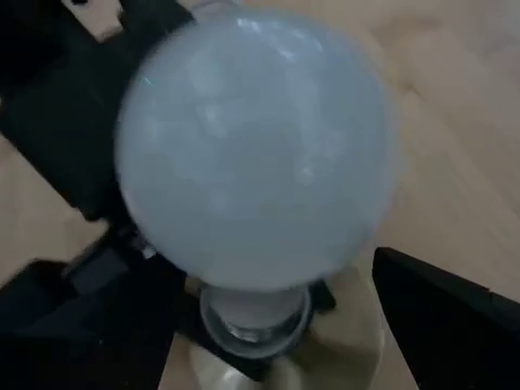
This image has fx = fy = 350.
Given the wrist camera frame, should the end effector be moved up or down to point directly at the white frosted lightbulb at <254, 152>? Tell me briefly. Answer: Up, in the image.
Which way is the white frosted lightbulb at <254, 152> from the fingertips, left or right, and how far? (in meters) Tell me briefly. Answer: Approximately 0.009 metres left.
